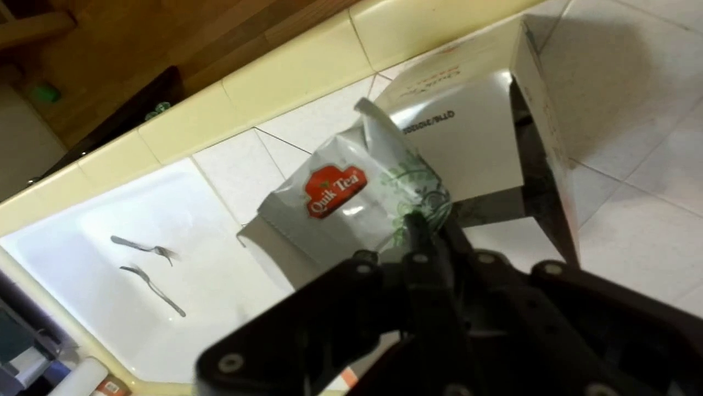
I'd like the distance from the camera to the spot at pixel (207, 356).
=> 8.7 centimetres
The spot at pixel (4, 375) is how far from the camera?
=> 92.0 centimetres
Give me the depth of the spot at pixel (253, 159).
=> 44.9 centimetres
